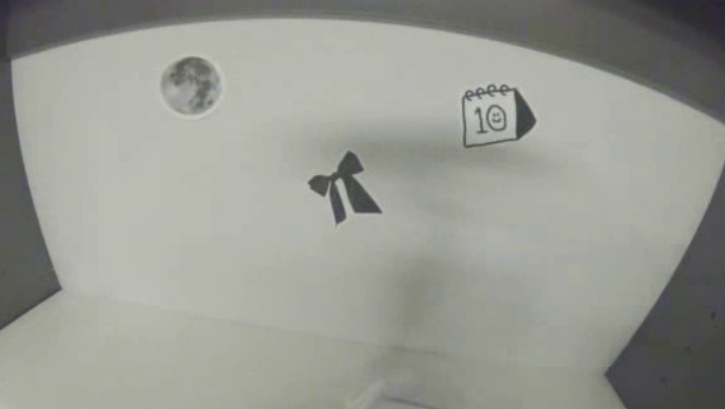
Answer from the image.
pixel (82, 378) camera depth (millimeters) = 194
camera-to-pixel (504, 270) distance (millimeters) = 253
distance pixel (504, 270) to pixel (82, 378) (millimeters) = 289
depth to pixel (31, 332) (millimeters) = 229
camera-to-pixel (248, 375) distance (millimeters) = 232
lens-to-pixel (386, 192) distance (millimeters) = 240
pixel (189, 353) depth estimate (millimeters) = 243
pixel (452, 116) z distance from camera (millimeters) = 218
